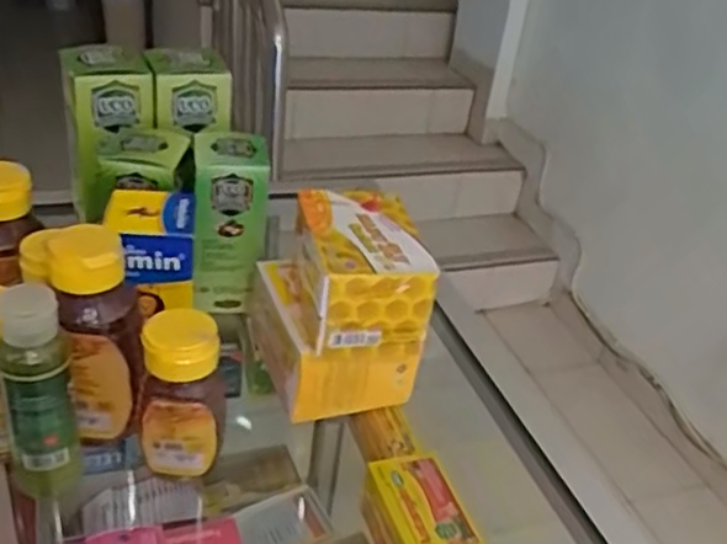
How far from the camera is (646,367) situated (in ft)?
6.61

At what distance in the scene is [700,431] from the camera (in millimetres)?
1872

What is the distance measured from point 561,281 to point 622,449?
588 mm

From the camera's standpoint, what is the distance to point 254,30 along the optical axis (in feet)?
6.55

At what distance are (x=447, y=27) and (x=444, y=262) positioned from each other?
1.01 m

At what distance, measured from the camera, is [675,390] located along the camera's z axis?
1.95 meters

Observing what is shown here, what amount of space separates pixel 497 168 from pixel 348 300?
81.87 inches

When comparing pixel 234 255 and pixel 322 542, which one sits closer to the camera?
pixel 234 255

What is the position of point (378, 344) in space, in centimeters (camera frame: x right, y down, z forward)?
(1.0, 4.5, 47.8)

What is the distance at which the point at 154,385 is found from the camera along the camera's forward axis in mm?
418

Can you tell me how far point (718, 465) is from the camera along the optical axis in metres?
1.80

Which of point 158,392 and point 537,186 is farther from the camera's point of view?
point 537,186

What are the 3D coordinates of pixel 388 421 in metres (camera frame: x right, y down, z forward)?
(0.025, 0.148, 0.764)

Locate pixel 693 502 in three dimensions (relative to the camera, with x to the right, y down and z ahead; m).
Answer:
(0.764, 0.536, 1.793)

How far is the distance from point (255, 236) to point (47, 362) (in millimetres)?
206

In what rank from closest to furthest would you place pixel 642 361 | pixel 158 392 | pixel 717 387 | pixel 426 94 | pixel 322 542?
1. pixel 158 392
2. pixel 322 542
3. pixel 717 387
4. pixel 642 361
5. pixel 426 94

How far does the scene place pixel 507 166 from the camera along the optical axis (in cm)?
250.5

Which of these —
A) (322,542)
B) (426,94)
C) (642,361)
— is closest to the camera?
(322,542)

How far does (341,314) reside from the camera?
0.45 metres

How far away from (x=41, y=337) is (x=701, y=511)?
1754 millimetres

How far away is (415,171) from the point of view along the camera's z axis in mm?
2467

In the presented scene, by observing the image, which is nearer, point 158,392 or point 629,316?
point 158,392

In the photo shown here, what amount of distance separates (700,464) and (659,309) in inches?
15.91
